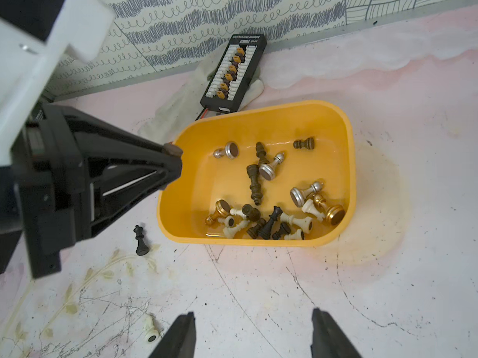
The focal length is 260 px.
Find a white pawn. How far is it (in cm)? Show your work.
Position in the image: (302, 222)
Endpoints: (280, 220), (312, 225)
Apparent size = sqrt((312 - 280)^2 + (225 - 220)^2) = 32 px
True size ≈ 4.0 cm
Distance = focal length * true size / apparent size = 260 * 4.0 / 32 = 32.5 cm
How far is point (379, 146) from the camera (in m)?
0.326
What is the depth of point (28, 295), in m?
0.460
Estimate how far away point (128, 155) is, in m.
0.174
